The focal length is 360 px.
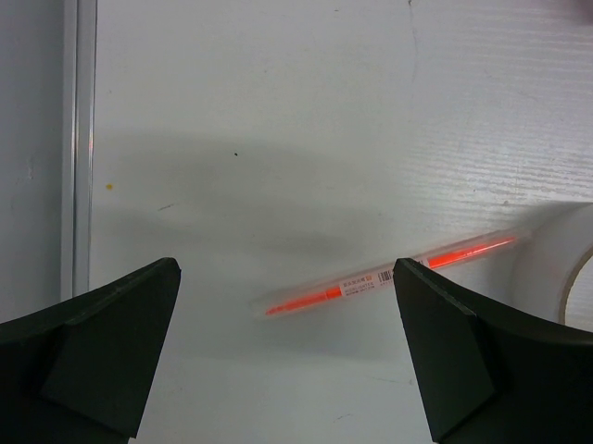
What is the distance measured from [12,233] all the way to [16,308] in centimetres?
5.4

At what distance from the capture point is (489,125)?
0.182 meters

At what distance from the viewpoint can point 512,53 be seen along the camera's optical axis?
17.6cm

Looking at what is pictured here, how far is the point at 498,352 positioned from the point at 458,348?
0.020 m

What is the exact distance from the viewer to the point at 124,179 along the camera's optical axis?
0.218 m

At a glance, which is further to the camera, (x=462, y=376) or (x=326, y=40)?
(x=326, y=40)

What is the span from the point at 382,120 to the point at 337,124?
0.023 meters

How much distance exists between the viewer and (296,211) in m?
0.202

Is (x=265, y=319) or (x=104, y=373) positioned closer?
(x=104, y=373)

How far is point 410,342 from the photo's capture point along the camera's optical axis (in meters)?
0.131

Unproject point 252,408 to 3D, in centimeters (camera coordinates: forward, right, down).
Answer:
(22.0, -2.9, 11.1)

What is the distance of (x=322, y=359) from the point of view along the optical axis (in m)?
0.209

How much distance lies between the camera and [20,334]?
73mm

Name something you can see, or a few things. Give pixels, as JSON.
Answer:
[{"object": "orange pen", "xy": [389, 278]}]

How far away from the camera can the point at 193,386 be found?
8.87 inches

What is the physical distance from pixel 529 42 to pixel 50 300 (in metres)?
0.326

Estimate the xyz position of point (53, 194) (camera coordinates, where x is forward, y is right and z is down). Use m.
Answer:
(0.240, -0.165, -0.022)

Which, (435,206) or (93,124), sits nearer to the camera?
(435,206)
